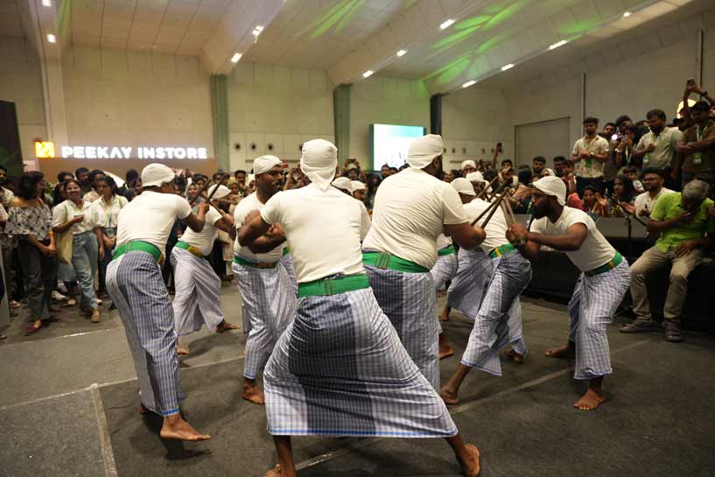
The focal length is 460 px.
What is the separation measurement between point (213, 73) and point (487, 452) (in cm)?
1388

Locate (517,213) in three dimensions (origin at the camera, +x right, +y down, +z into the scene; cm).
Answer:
(272, -42, 779)

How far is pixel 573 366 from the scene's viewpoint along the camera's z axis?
3.82m

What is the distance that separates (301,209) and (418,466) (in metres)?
1.49

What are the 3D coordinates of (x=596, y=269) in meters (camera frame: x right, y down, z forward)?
(1.74, 0.22, 3.35)

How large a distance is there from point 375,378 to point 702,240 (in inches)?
157

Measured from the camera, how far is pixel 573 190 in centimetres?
767

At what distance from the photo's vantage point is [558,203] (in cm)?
327

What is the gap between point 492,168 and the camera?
5598 mm

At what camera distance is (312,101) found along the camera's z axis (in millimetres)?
15617

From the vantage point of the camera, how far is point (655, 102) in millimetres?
13812

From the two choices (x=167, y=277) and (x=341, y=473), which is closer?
(x=341, y=473)

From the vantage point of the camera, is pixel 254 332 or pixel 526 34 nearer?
pixel 254 332

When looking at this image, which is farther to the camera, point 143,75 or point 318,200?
point 143,75

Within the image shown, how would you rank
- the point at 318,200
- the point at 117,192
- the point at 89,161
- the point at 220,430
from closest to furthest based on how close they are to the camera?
the point at 318,200 < the point at 220,430 < the point at 117,192 < the point at 89,161

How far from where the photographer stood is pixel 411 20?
39.0ft

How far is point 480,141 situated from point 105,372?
17.4 metres

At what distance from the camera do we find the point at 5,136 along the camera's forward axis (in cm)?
820

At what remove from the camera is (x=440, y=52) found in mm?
14844

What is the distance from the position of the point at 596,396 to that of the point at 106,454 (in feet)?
10.2

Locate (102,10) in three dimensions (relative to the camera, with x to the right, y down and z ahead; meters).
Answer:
(-5.96, -5.32, 10.74)

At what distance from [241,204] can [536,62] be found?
15.8m

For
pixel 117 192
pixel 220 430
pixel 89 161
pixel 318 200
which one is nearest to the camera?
pixel 318 200
